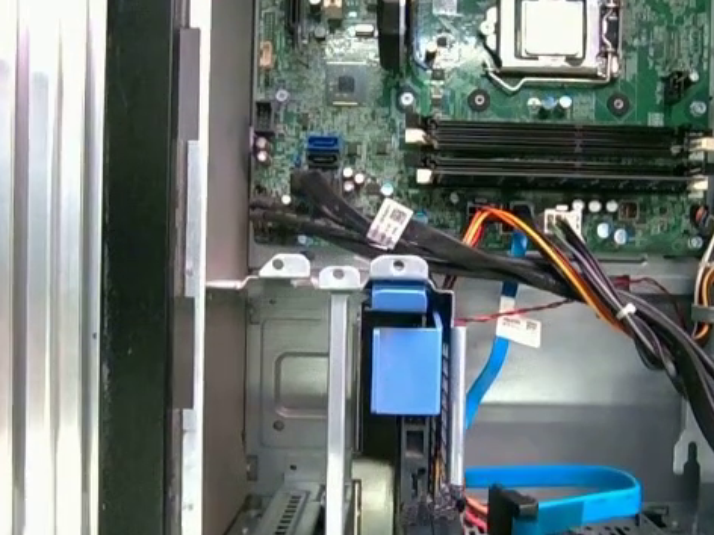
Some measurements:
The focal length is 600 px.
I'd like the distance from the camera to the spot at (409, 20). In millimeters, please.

Depth: 271 millimeters.

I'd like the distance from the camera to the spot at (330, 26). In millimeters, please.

Depth: 324 millimeters.

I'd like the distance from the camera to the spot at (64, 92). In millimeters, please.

Depth: 352 millimeters.

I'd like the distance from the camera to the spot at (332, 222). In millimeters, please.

Depth: 269 millimeters.

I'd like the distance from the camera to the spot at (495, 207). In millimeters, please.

Depth: 298 millimeters.

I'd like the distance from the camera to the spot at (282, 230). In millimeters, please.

Depth: 309 millimeters.

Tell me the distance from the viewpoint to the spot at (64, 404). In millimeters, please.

It's roughly 348 millimeters from the lens.

